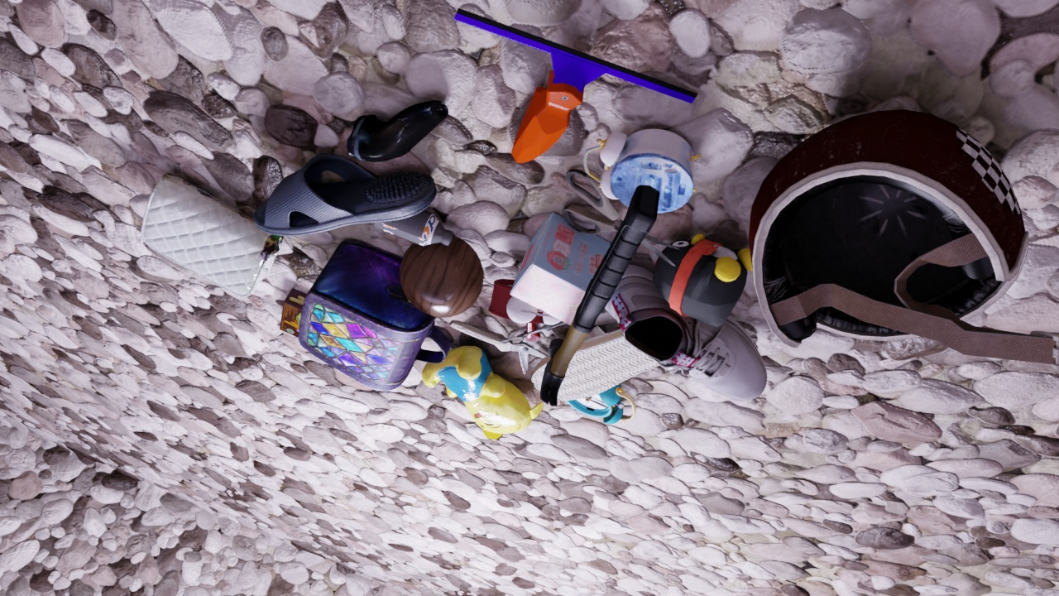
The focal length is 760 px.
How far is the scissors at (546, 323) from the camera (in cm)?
105.4
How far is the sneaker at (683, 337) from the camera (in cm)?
96.3
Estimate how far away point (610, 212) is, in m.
0.888
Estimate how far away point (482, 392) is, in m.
1.239
